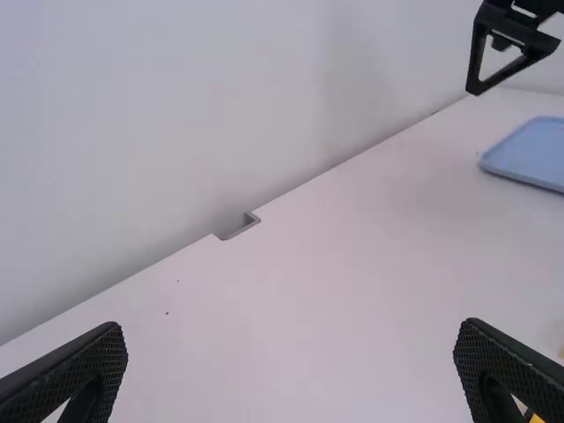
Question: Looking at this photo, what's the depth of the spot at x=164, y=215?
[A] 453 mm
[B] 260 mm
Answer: A

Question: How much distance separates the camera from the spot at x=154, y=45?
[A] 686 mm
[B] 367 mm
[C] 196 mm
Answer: B

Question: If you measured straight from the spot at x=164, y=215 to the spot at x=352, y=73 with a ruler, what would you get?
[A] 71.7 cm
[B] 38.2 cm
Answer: B

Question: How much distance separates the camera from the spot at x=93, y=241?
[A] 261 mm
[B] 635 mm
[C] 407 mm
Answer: C

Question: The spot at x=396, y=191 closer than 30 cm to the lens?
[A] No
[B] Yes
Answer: A

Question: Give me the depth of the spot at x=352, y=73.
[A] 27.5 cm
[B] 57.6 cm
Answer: B

